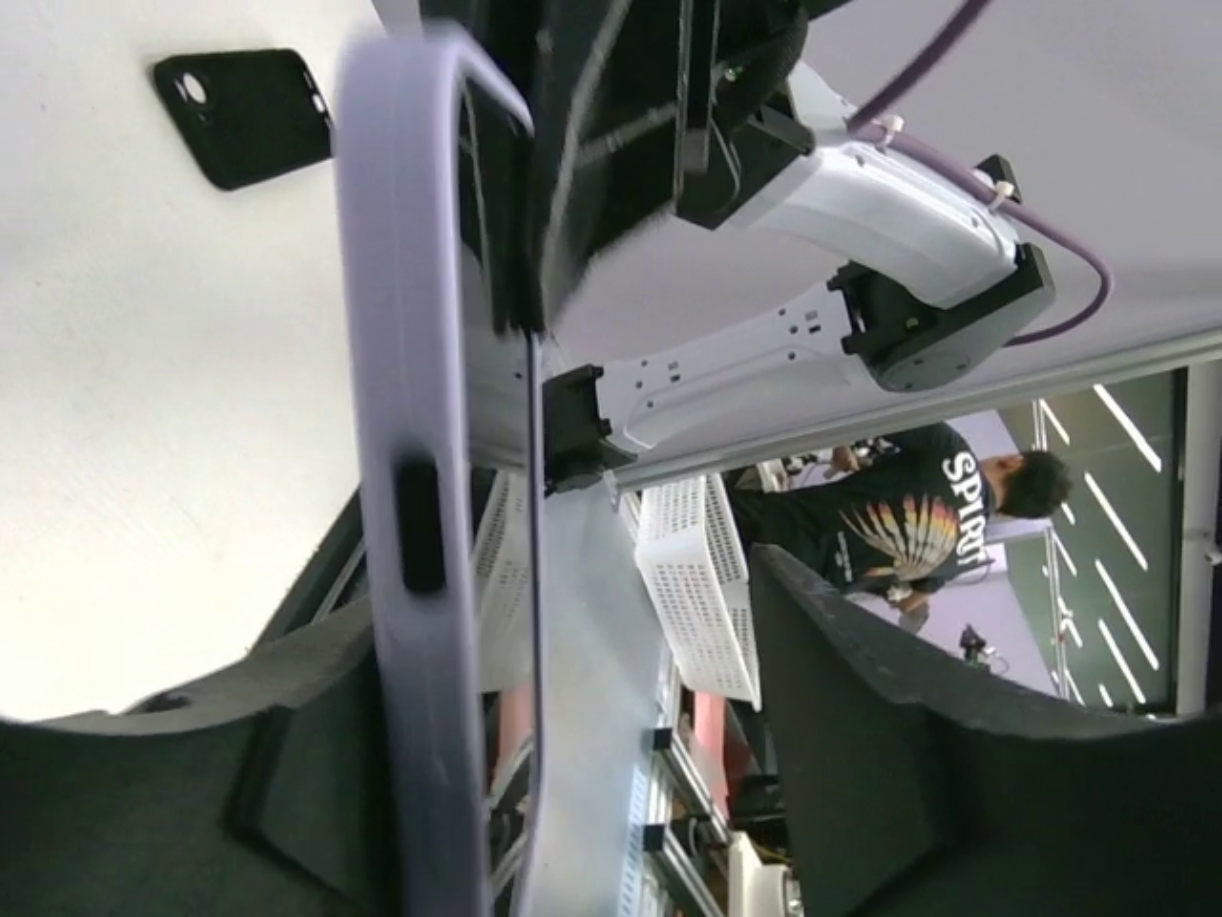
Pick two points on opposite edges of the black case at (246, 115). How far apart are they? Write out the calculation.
True size ≈ 8.0 cm
Endpoints: (225, 52), (267, 179)
Size in pixels = √((267 - 225)² + (179 - 52)²) = 134 px
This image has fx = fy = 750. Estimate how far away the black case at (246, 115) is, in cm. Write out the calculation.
Distance = focal length · true size / size in pixels = 750 · 8.0 / 134 = 44.8 cm
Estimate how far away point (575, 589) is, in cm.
79.7
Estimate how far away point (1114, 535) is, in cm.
398.6
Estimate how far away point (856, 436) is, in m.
0.927
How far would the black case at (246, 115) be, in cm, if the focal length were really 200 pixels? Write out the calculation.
Distance = focal length · true size / size in pixels = 200 · 8.0 / 134 = 11.9 cm
